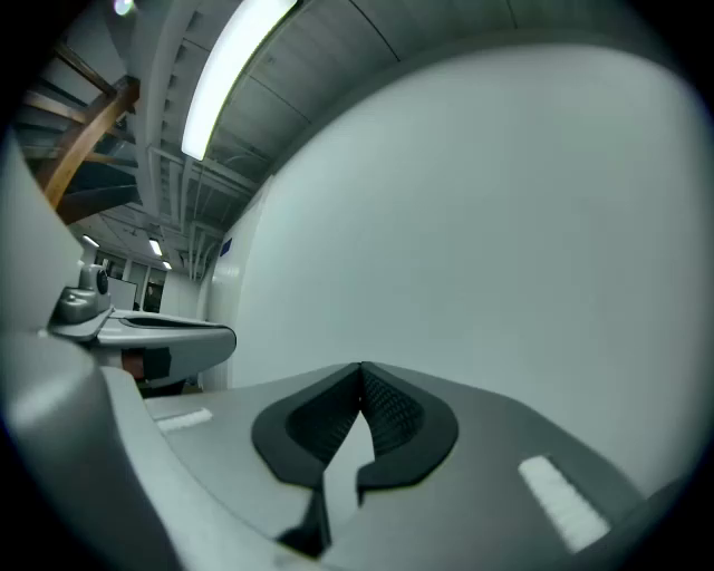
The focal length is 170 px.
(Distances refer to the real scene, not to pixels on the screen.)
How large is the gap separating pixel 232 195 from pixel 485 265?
6.105ft

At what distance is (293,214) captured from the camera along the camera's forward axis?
21.50 inches

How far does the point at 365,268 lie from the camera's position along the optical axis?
31.8 cm

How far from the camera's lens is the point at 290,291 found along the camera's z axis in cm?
44.7

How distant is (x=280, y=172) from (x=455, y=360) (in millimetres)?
1154

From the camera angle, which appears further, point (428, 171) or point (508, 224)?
point (428, 171)

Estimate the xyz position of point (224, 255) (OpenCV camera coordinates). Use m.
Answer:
(-1.087, -0.207, 1.120)

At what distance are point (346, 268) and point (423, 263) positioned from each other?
0.514ft

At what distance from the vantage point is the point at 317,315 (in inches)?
14.46

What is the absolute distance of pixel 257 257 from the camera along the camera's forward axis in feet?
2.179

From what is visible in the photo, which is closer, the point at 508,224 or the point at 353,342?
the point at 508,224

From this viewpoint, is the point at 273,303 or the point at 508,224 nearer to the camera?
the point at 508,224

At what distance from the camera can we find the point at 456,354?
202 millimetres

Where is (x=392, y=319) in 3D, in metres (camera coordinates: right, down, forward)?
(0.050, 0.061, 0.267)

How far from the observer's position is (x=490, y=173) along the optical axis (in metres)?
0.208

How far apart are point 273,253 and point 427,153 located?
1.823 feet

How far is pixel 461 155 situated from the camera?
240mm

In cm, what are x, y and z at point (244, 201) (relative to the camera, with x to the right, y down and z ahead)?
(-109.2, -75.7, 130.7)

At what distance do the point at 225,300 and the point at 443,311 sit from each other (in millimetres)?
1093

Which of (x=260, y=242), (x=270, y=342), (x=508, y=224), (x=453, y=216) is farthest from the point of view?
(x=260, y=242)

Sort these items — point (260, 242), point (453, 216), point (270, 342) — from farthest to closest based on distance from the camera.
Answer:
point (260, 242), point (270, 342), point (453, 216)

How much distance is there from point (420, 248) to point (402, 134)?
317 mm

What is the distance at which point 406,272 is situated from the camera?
26.9 cm
